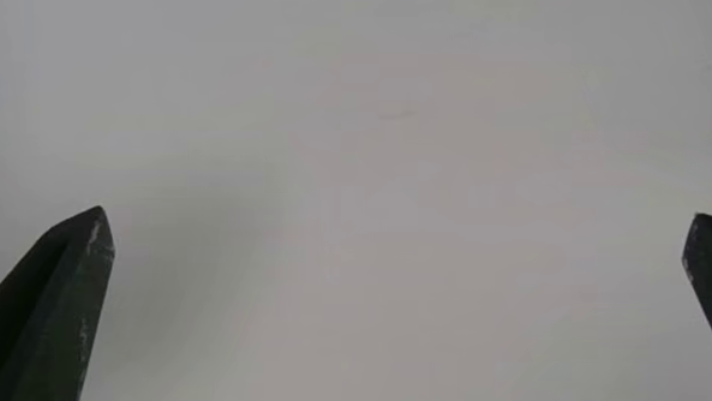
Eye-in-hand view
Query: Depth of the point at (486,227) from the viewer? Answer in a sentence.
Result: The point at (486,227) is at a depth of 30cm.
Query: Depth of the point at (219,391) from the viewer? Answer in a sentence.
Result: The point at (219,391) is at a depth of 27cm.
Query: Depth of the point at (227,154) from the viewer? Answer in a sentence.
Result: The point at (227,154) is at a depth of 30cm.
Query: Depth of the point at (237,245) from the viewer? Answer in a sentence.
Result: The point at (237,245) is at a depth of 29cm.
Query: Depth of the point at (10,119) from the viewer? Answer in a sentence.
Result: The point at (10,119) is at a depth of 29cm.
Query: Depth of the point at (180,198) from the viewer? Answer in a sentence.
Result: The point at (180,198) is at a depth of 29cm.
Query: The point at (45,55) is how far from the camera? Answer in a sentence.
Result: The depth of the point at (45,55) is 30cm.
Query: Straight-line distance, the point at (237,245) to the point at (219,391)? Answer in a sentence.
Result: Going straight from the point at (237,245) to the point at (219,391) covers 5cm.
